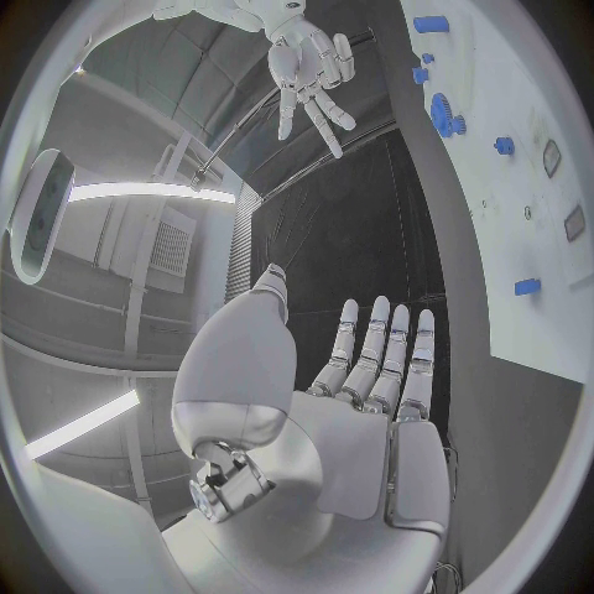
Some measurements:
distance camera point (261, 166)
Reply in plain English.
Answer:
115.0 cm or so.
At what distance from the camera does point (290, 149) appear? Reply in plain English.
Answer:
Somewhere near 103.6 cm.
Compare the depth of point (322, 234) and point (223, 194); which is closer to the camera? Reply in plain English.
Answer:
I'd say point (322, 234).
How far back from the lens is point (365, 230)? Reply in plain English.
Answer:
Point (365, 230) sits about 73.5 cm away.
